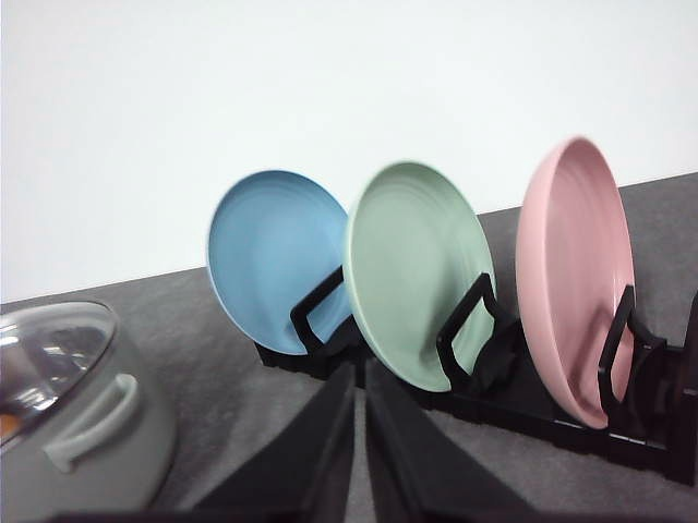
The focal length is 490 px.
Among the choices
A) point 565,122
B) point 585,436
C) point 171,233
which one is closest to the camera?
point 585,436

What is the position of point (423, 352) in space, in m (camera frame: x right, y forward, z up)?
(0.057, 0.429, -0.081)

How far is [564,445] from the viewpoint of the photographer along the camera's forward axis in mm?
359

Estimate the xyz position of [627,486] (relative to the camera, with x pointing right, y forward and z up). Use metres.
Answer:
(0.176, 0.323, -0.148)

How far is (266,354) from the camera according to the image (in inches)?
21.13

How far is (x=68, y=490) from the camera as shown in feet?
1.086

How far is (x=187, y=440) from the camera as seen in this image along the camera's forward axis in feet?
1.548

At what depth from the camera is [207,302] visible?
72.5cm

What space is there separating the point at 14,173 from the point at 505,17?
31.65 inches

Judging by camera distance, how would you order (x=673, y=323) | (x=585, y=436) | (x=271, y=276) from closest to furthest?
(x=585, y=436), (x=673, y=323), (x=271, y=276)

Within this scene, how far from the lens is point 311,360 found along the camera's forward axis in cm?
50.0

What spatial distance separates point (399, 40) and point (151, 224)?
0.502 meters

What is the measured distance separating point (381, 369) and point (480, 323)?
37.8cm

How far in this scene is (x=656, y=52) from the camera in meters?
0.620

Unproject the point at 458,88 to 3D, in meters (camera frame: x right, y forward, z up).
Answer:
(0.137, 0.675, 0.234)

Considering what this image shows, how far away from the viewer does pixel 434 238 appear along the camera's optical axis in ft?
1.551

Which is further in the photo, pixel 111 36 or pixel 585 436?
pixel 111 36

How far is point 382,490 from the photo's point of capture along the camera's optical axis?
0.093m

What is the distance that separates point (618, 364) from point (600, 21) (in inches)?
18.09

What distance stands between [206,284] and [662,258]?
2.032ft

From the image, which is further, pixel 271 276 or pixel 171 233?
pixel 171 233

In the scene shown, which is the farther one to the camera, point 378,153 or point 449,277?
point 378,153

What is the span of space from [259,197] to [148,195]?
377 mm
